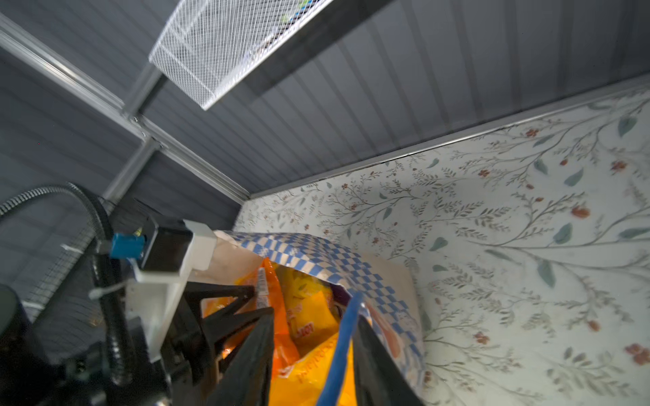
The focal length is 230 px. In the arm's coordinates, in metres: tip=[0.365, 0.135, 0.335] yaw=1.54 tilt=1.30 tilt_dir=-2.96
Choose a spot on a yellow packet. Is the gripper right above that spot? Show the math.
Yellow packet: at (292, 377)
Going straight down, the gripper lands at: (467, 392)
Gap right in the picture ≈ -0.117 m
Gap up in the picture ≈ 0.005 m
Picture right, in the arm's axes = (cos(yaw), sin(yaw)) = (cos(1.54), sin(1.54)) = (0.031, 1.000)
Picture up, in the arm's axes = (-sin(yaw), cos(yaw)) = (-1.000, 0.031)
Move = gap right × picture right + gap up × picture up = -0.117 × (0.031, 1.000) + 0.005 × (-1.000, 0.031) = (-0.009, -0.117) m
Goal = tip + move = (0.365, 0.135) + (-0.009, -0.117) = (0.356, 0.018) m
Distance to move = √((-0.009)² + (-0.117)²) = 0.117 m
Lined up (within 0.02 m)? 0.117 ≥ 0.02, so no
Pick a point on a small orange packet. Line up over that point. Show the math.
Small orange packet: at (262, 278)
Going straight down, the gripper lands at: (467, 392)
Gap right in the picture ≈ -0.150 m
Gap up in the picture ≈ 0.099 m
Picture right, in the arm's axes = (cos(yaw), sin(yaw)) = (cos(1.54), sin(1.54)) = (0.031, 1.000)
Picture up, in the arm's axes = (-sin(yaw), cos(yaw)) = (-1.000, 0.031)
Move = gap right × picture right + gap up × picture up = -0.150 × (0.031, 1.000) + 0.099 × (-1.000, 0.031) = (-0.104, -0.147) m
Goal = tip + move = (0.365, 0.135) + (-0.104, -0.147) = (0.261, -0.012) m
Distance to move = √((-0.104)² + (-0.147)²) = 0.180 m
Already lined up (within 0.02 m)? 0.180 ≥ 0.02, so no
